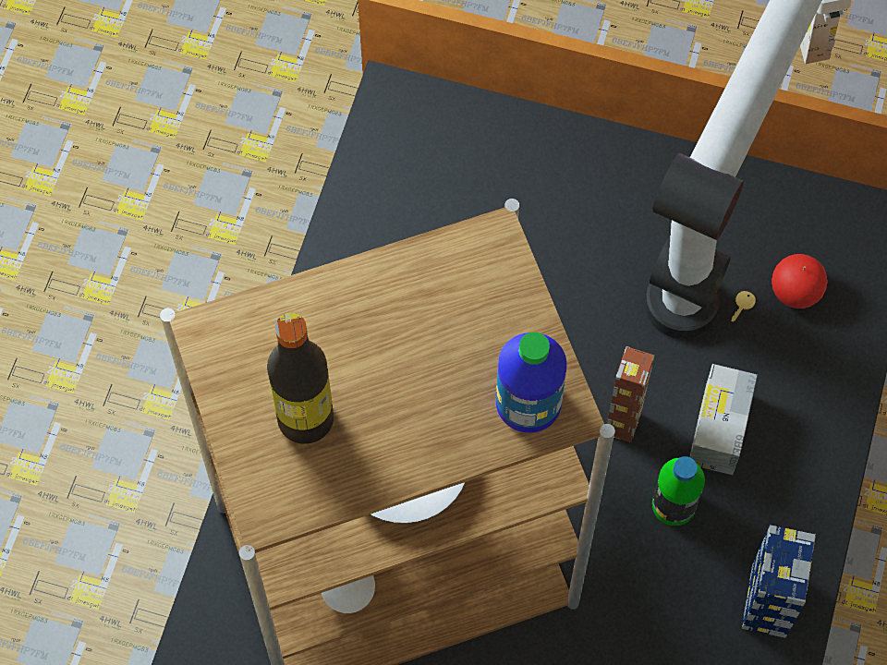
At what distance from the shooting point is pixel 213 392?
217.8 cm

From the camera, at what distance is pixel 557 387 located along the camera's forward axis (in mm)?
2075

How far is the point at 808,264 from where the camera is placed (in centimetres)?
285.9

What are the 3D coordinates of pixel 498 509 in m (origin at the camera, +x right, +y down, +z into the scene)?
(0.063, 0.203, 2.339)

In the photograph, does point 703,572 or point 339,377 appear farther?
point 703,572

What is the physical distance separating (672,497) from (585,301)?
1.185 ft

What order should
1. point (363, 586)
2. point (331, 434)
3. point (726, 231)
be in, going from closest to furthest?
point (331, 434)
point (363, 586)
point (726, 231)

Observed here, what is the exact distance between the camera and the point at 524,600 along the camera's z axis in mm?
2718

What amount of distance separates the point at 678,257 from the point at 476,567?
19.38 inches

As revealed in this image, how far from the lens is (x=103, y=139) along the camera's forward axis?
12.573ft

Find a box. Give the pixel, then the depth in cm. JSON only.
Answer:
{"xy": [722, 418], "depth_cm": 275.8}

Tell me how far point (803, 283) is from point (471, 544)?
653 millimetres

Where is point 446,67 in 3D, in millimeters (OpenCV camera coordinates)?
(5, -393, 3035)

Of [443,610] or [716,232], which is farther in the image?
[443,610]

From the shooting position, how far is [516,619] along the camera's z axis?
8.884 ft

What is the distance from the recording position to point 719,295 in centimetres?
288.2

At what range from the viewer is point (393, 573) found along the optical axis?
2521 mm

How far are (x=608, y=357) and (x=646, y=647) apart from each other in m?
0.421
